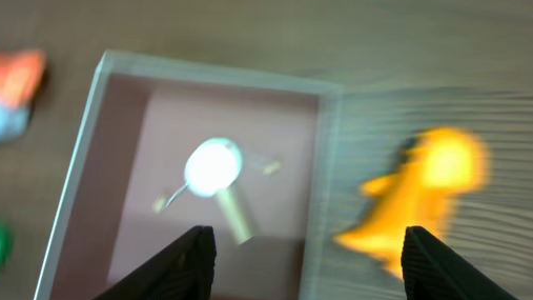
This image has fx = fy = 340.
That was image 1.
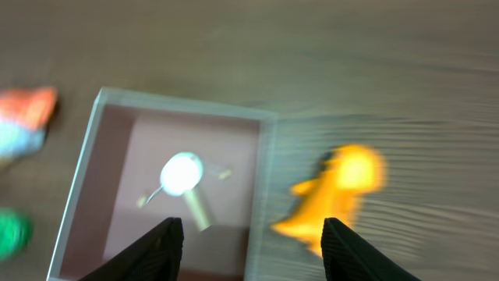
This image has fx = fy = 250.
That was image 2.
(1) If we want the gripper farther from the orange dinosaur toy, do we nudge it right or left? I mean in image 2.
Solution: left
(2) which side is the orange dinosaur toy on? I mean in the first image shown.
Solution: right
